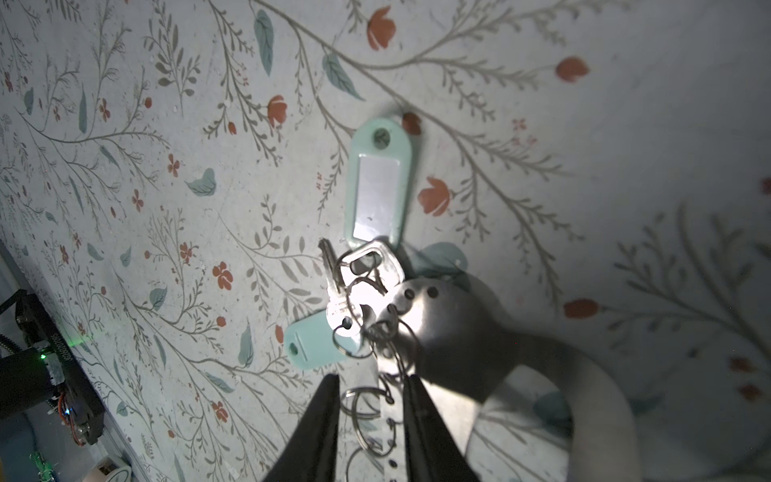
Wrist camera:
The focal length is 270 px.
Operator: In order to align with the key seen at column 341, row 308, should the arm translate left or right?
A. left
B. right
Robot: A
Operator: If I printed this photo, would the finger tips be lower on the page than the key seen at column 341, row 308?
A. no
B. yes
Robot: B
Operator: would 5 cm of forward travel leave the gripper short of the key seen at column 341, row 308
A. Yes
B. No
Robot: B
